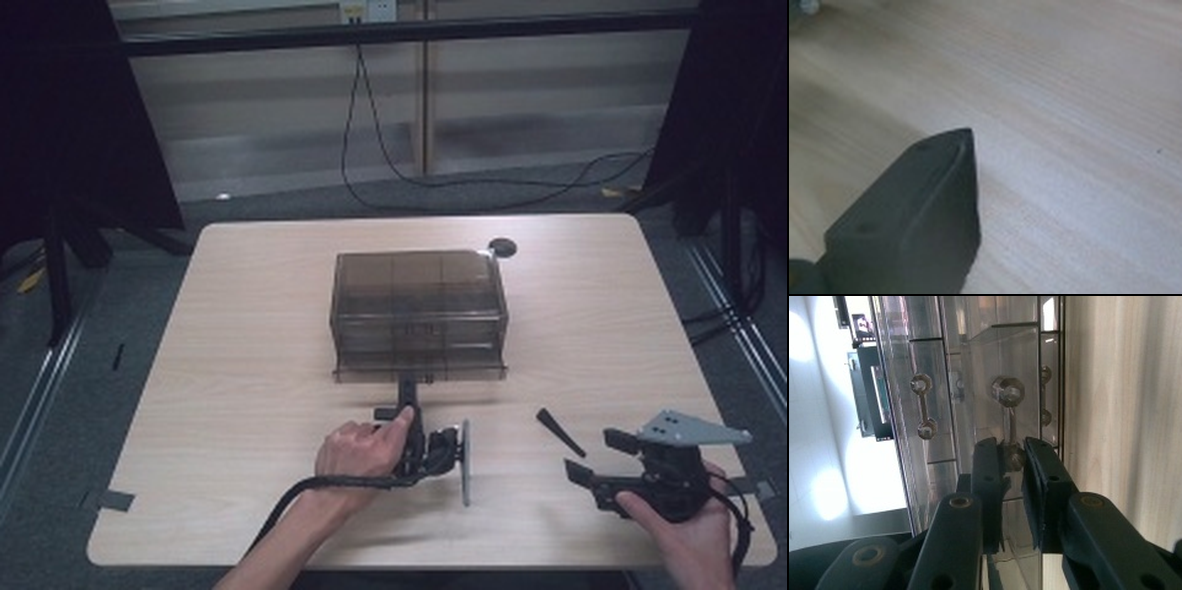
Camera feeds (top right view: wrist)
Operator: What is the distance between the camera and point (866, 253)?
(A) 3.7 cm (B) 6.9 cm
Robot: B
Operator: In terms of distance to the camera, which is greater: point (1072, 260) or point (849, 246)?
(A) point (1072, 260) (B) point (849, 246)
Robot: A
Operator: Between point (928, 273) and point (1002, 184), how much farther out is the latter?
(A) 15.7 cm (B) 10.8 cm
Robot: B
